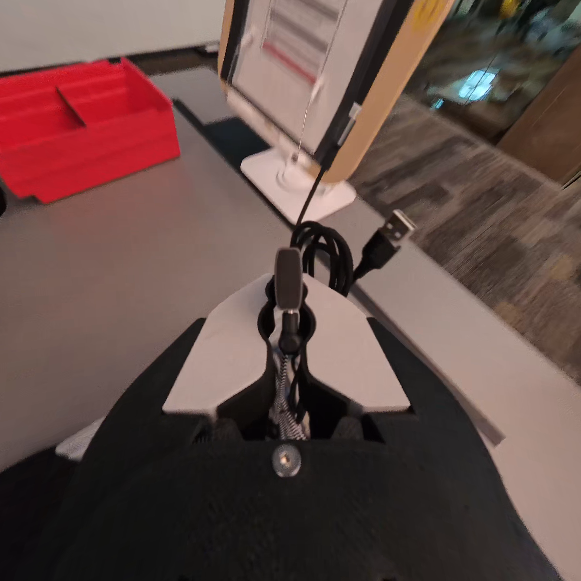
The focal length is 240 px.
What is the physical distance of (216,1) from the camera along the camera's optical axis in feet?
7.43

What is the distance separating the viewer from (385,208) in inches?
61.71

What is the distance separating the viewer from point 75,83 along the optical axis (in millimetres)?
486

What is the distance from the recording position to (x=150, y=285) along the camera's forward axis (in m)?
0.38

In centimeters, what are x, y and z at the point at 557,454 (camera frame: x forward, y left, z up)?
(32.0, -35.0, -21.5)

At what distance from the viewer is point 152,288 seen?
380 millimetres

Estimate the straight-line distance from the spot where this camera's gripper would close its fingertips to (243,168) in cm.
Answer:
47.2

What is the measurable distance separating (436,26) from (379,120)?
7.8cm

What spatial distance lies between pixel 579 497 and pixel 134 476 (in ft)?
1.67

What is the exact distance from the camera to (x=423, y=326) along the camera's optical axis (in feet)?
1.28

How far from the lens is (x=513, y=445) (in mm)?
320

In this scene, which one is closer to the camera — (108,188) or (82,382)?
(82,382)

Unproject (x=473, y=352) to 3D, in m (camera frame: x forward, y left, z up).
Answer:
(0.377, -0.283, -0.097)

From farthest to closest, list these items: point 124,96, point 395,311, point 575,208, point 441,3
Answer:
point 575,208 → point 124,96 → point 395,311 → point 441,3

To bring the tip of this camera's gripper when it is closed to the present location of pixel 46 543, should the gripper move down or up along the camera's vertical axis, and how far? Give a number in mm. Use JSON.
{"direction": "down", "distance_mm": 52}

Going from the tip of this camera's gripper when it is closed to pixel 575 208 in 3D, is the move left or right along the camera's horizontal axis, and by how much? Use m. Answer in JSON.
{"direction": "right", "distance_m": 2.036}

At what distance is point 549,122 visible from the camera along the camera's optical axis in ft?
5.64

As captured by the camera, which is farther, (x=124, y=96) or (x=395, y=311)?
(x=124, y=96)

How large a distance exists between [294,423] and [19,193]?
0.56m

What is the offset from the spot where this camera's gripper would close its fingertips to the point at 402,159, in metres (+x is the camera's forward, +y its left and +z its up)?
(1.707, -0.848, 0.985)

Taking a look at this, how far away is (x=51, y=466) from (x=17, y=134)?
0.61 m

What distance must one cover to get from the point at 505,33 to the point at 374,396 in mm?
6356

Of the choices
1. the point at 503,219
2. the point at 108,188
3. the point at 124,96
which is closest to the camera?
the point at 108,188

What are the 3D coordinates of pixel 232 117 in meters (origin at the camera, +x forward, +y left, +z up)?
(0.624, 0.148, 0.442)

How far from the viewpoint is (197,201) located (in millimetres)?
477

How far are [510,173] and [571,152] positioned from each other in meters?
0.32

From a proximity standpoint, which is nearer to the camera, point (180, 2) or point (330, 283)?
point (330, 283)
